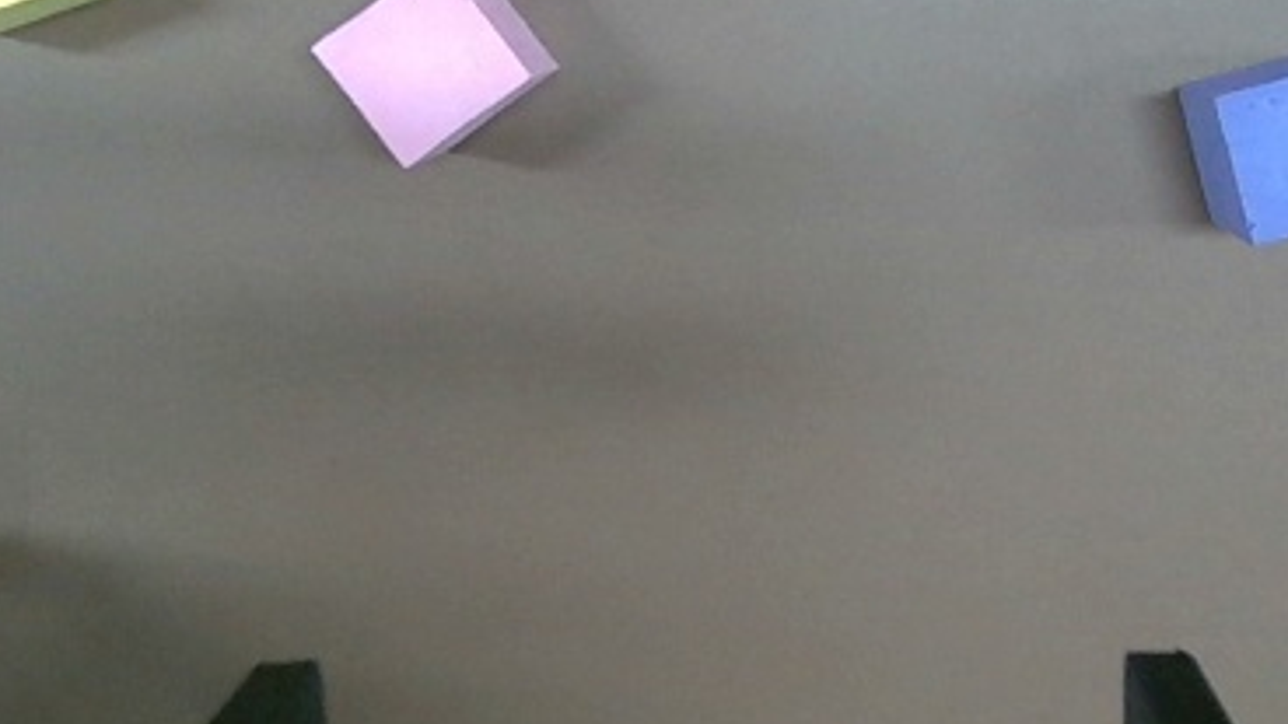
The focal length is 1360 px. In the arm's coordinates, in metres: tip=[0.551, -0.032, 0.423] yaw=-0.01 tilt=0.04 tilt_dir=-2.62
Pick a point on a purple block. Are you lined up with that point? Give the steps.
Purple block: pixel (1282, 145)
Spot straight below the gripper: (822, 183)
Offset right in the picture ≈ 0.179 m
Offset up in the picture ≈ 0.022 m
Picture right, in the arm's axes = (cos(yaw), sin(yaw)) = (cos(-0.01), sin(-0.01)) = (1.000, -0.010)
Picture up, in the arm's axes = (-sin(yaw), cos(yaw)) = (0.010, 1.000)
Move = offset right × picture right + offset up × picture up = 0.179 × (1.000, -0.010) + 0.022 × (0.010, 1.000) = (0.179, 0.020) m
New position = tip + move = (0.551, -0.032) + (0.179, 0.020) = (0.730, -0.012) m
Distance to move = √(0.179² + 0.020²) = 0.180 m
Lined up (within 0.02 m)? 0.180 ≥ 0.02, so no
